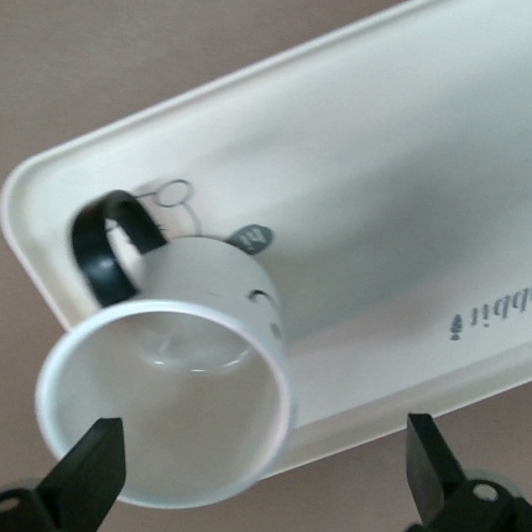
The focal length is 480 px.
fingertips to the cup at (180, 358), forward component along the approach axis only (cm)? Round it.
The cup at (180, 358): 11 centimeters.
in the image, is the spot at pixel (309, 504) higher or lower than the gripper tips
The spot at pixel (309, 504) is lower in the image.
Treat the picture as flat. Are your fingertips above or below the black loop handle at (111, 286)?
In the picture, the fingertips are below the black loop handle at (111, 286).
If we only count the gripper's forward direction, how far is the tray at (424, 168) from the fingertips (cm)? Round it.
Something like 9 centimeters.
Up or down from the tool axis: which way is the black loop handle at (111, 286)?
It's up.
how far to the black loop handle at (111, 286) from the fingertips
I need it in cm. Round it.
8 centimeters, roughly.
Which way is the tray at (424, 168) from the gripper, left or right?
I'd say right.
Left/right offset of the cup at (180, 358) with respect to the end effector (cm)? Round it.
6 centimeters left.
